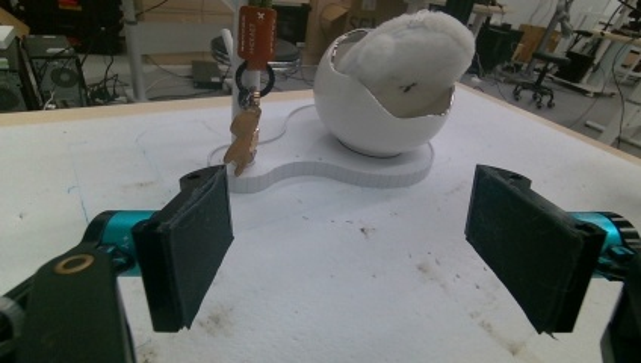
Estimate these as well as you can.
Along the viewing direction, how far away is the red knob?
There isn't a red knob in this view.

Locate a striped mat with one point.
I can't see the striped mat here.

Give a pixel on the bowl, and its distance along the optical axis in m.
(380, 109), 0.273 m

